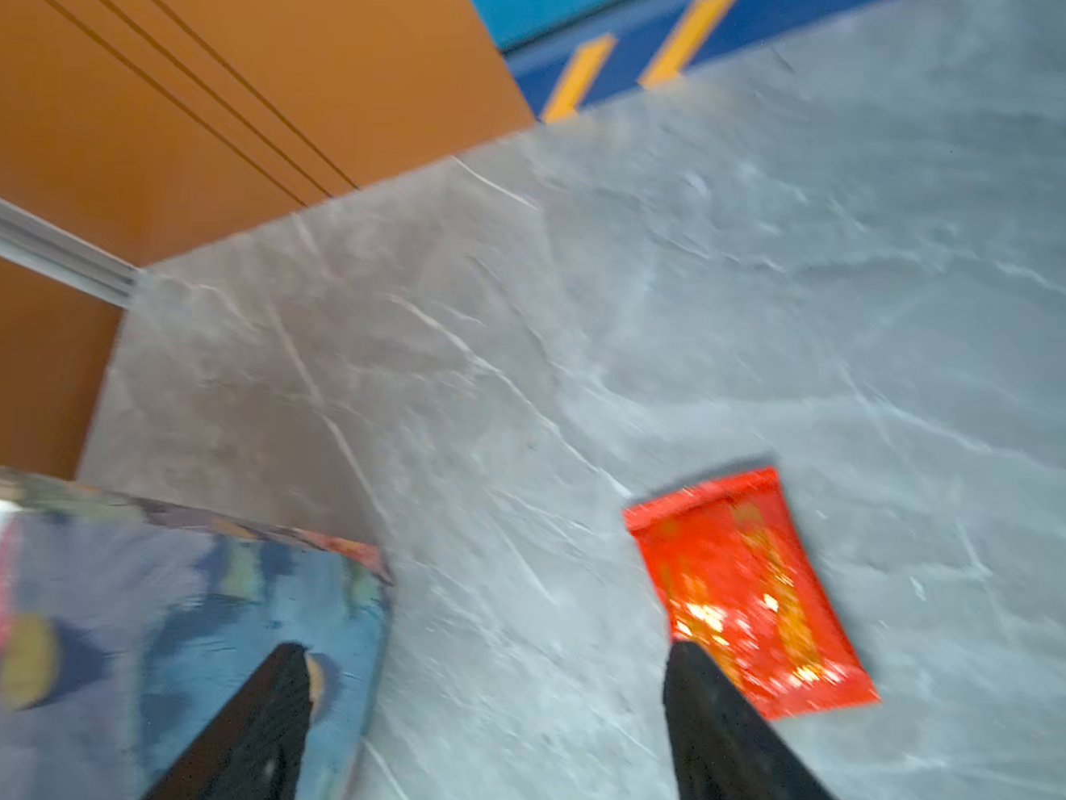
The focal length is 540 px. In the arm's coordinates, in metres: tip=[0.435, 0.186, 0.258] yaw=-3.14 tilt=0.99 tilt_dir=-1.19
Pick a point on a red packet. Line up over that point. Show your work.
Red packet: at (736, 581)
Going straight down, the gripper lands at: (705, 636)
Error right in the picture ≈ 0.022 m
Error up in the picture ≈ 0.024 m
Picture right, in the arm's axes = (cos(yaw), sin(yaw)) = (cos(-3.14), sin(-3.14)) = (-1.000, -0.002)
Picture up, in the arm's axes = (-sin(yaw), cos(yaw)) = (0.002, -1.000)
Move = error right × picture right + error up × picture up = 0.022 × (-1.000, -0.002) + 0.024 × (0.002, -1.000) = (-0.022, -0.024) m
New position = tip + move = (0.435, 0.186) + (-0.022, -0.024) = (0.413, 0.162) m
Distance to move = √((-0.022)² + (-0.024)²) = 0.033 m
Lined up to begin with (within 0.02 m)? 0.033 ≥ 0.02, so no
